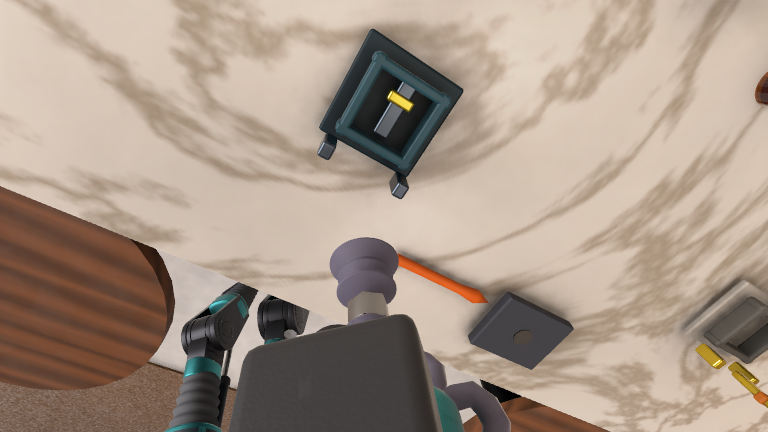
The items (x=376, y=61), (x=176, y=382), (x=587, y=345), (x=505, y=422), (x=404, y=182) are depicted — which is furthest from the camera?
(x=176, y=382)

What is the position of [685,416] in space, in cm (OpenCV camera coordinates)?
(32.3, 21.5, 39.8)

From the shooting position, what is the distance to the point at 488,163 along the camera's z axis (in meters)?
0.253

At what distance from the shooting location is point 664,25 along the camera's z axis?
0.222m

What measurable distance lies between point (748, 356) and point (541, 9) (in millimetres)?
349

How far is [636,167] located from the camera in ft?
0.860

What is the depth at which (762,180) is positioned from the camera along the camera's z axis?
0.274 m

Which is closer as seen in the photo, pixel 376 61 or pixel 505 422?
pixel 505 422

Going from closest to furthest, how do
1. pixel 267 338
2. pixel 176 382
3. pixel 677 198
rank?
pixel 677 198 → pixel 267 338 → pixel 176 382

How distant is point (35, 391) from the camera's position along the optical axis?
1.559m

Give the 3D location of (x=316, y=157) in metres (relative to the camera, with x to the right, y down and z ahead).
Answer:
(-0.044, -0.038, 0.243)

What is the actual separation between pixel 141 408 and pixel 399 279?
6.272 ft

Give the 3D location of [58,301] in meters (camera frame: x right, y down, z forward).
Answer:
(-0.431, 0.113, 0.492)

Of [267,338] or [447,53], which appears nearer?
[447,53]

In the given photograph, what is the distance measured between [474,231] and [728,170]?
0.187m

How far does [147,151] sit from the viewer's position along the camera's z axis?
0.234 metres

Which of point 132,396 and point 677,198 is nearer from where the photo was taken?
point 677,198

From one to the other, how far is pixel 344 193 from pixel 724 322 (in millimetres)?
338

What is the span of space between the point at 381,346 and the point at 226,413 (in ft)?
6.538

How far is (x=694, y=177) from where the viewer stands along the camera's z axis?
10.59 inches

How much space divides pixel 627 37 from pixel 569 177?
90mm

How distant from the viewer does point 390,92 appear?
207 mm

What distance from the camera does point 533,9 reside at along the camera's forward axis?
213 millimetres
